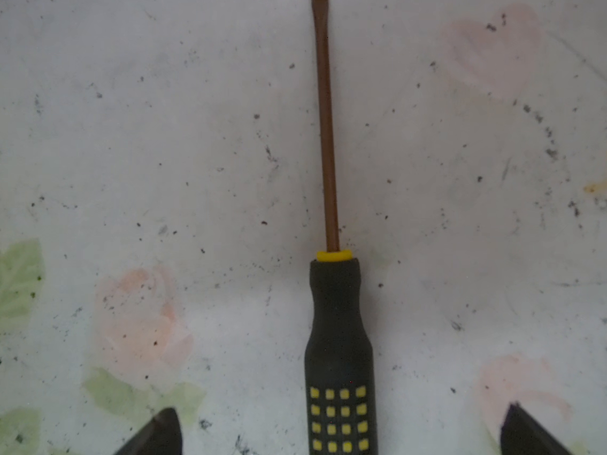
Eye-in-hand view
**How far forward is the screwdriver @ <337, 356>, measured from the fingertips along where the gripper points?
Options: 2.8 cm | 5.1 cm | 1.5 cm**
2.8 cm

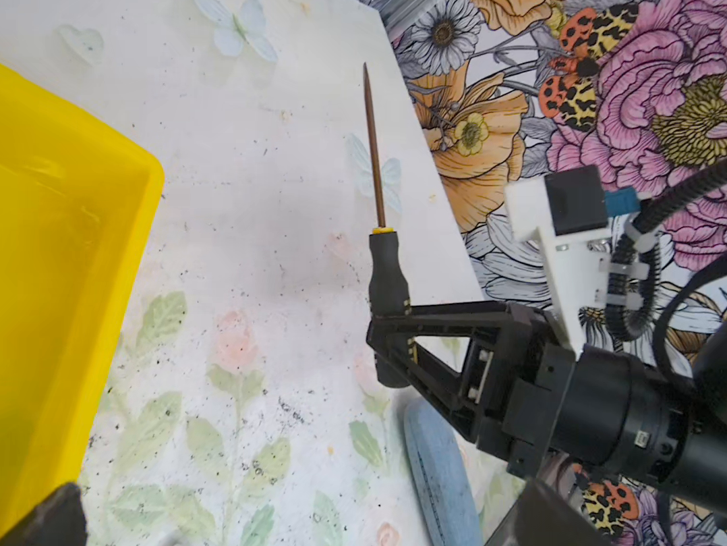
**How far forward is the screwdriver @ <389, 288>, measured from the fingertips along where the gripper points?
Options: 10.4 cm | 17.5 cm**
17.5 cm

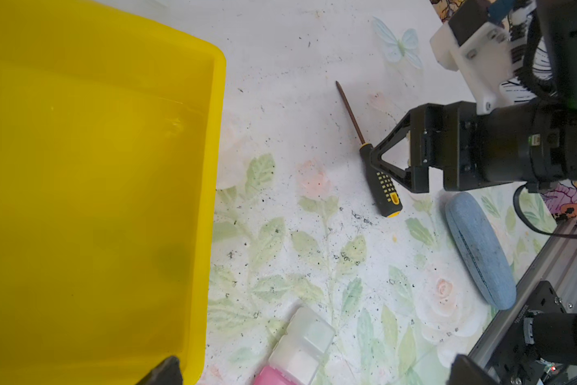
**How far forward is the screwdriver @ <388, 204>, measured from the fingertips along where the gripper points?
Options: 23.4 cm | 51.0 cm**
23.4 cm

